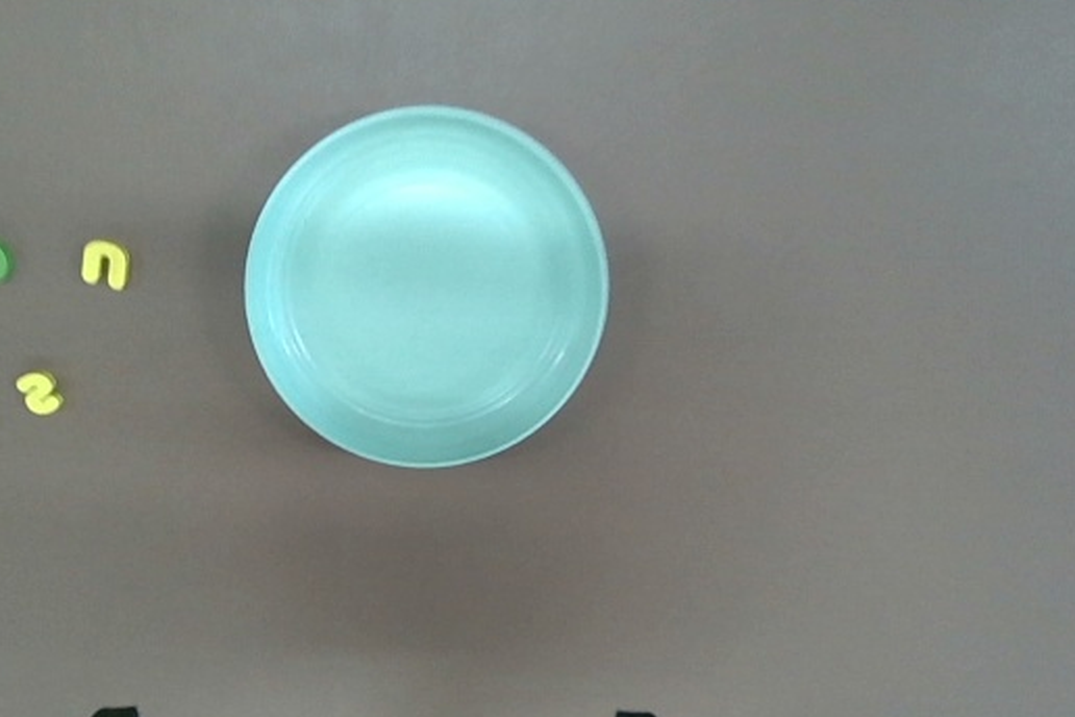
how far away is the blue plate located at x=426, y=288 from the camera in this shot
46.0 cm
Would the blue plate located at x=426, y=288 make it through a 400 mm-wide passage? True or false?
true
